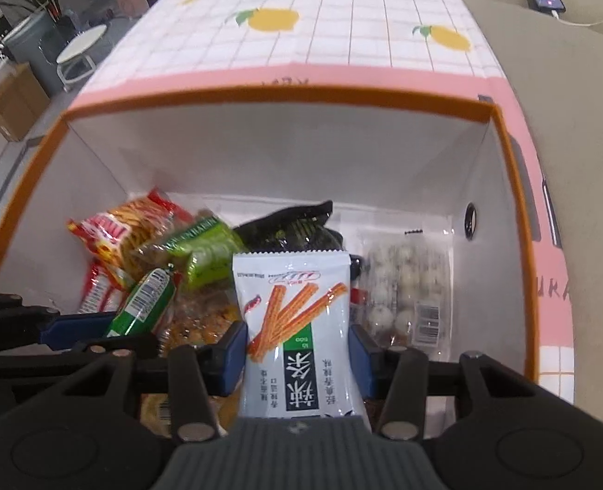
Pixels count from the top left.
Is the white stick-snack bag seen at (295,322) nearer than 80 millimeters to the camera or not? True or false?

False

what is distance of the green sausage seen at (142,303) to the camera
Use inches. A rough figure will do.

7 inches

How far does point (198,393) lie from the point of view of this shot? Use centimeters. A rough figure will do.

7 centimeters

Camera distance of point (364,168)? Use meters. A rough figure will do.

0.22 meters

